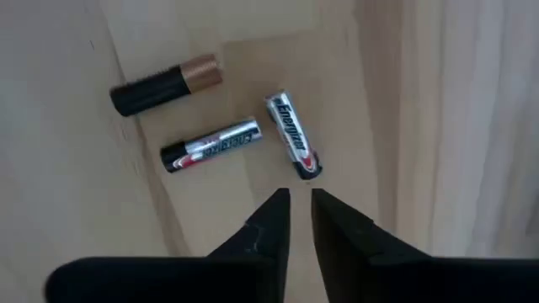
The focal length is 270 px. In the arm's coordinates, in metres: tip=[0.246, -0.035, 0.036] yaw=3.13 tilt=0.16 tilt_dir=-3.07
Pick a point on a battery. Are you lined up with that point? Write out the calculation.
Battery: pixel (281, 109)
Spot straight below the gripper: (277, 158)
Error right in the picture ≈ 0.001 m
Error up in the picture ≈ 0.029 m
Picture right, in the arm's axes = (cos(yaw), sin(yaw)) = (cos(3.13), sin(3.13)) = (-1.000, 0.012)
Picture up, in the arm's axes = (-sin(yaw), cos(yaw)) = (-0.012, -1.000)
Move = error right · picture right + error up · picture up = 0.001 · (-1.000, 0.012) + 0.029 · (-0.012, -1.000) = (-0.001, -0.029) m
Target = tip + move = (0.246, -0.035) + (-0.001, -0.029) = (0.245, -0.064) m
Distance to move = √((-0.001)² + (-0.029)²) = 0.029 m
Lined up (within 0.02 m)? 0.029 ≥ 0.02, so no
